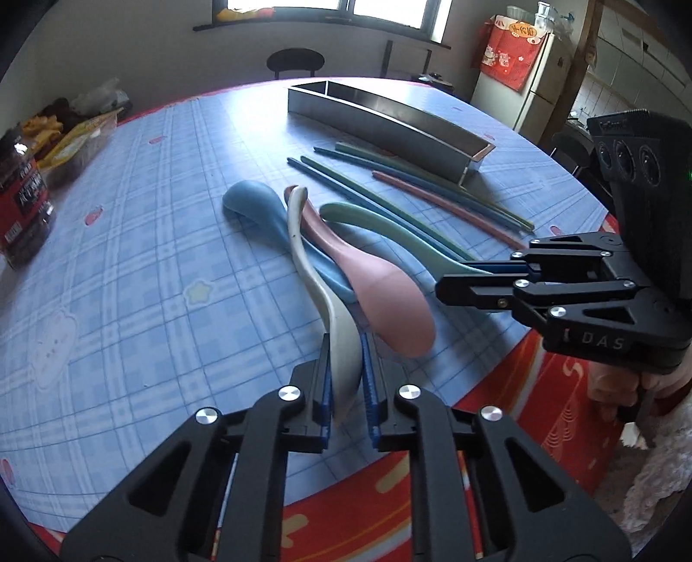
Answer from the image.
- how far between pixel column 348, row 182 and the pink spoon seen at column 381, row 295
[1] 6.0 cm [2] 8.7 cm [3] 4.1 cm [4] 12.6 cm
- [4]
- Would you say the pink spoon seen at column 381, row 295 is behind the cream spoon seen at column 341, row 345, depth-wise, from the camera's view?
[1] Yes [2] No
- [1]
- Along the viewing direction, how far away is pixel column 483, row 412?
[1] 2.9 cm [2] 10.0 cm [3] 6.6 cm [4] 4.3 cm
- [3]
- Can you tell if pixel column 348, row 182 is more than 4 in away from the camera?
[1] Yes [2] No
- [1]
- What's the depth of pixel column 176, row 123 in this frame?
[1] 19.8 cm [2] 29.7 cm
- [2]
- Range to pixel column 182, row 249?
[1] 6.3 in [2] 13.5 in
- [1]
